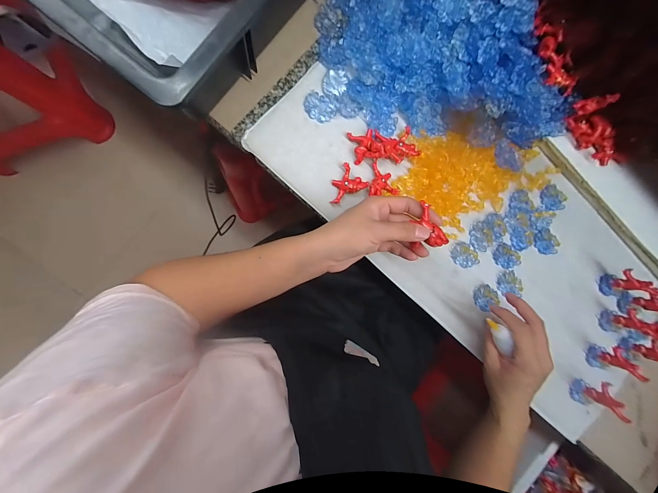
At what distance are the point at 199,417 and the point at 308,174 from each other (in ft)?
0.85

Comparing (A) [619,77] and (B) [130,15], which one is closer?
(B) [130,15]

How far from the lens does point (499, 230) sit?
0.36 metres

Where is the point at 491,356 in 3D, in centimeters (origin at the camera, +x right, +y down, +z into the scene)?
(18.7, 12.7, 32.1)

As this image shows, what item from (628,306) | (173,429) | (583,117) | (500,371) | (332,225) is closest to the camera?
(173,429)

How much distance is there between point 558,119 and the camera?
0.35 metres

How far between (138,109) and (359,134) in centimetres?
91.6

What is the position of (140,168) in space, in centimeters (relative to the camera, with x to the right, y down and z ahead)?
(-64.4, -26.8, 95.5)

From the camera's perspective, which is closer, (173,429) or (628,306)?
(173,429)

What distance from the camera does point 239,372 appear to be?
0.19 m

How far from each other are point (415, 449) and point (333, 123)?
0.37 meters

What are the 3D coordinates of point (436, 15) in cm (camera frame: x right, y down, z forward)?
(11.3, -24.4, 29.4)

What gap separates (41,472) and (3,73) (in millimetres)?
960

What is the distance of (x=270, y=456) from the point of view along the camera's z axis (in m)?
0.17

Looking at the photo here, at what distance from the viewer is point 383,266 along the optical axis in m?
0.35

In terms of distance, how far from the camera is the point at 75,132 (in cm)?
83.7

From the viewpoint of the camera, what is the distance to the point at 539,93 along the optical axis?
312 mm

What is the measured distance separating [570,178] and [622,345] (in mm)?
239

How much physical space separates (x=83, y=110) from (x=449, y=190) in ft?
3.54

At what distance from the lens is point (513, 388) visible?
0.30 meters

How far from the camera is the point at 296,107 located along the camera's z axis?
1.074 ft

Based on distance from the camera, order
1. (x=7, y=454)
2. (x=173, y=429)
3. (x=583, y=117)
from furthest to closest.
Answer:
(x=583, y=117)
(x=173, y=429)
(x=7, y=454)
